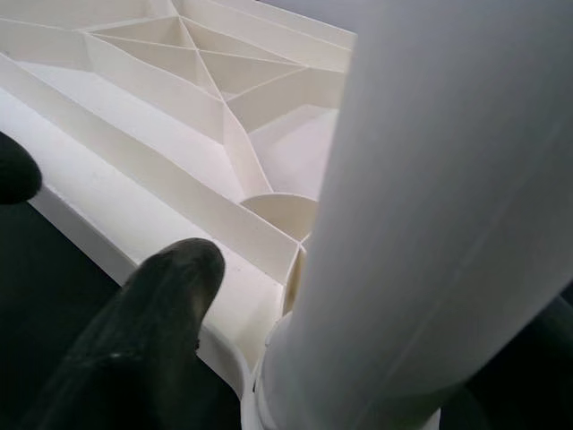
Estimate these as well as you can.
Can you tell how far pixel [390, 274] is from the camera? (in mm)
53mm
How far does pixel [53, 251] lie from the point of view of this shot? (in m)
0.16m
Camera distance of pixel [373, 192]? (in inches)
2in
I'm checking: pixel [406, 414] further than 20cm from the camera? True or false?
false
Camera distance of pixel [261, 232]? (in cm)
15cm
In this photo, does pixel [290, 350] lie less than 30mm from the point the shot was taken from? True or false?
false
